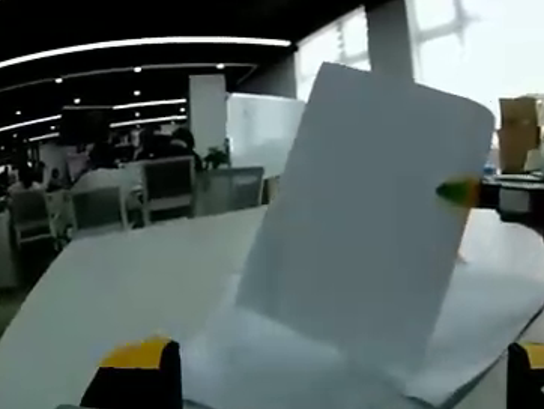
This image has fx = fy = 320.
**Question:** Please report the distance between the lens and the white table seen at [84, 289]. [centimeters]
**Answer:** approx. 52.4cm

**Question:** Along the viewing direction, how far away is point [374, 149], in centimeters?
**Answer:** approx. 31.8cm

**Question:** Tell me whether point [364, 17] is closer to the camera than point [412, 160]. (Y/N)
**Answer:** N

